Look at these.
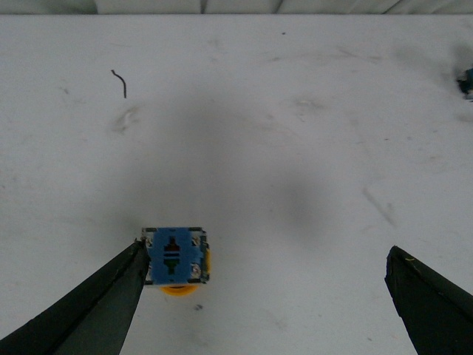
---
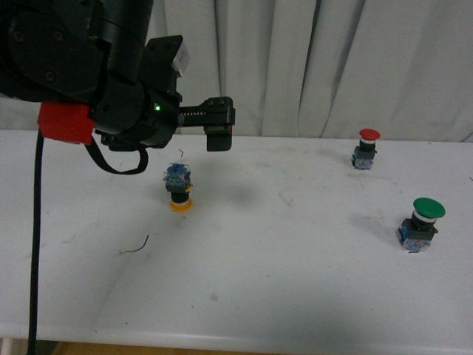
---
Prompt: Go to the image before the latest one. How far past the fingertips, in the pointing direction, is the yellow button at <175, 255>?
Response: 35 mm

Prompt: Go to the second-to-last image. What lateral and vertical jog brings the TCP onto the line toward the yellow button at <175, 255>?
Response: left: 41 mm / down: 40 mm

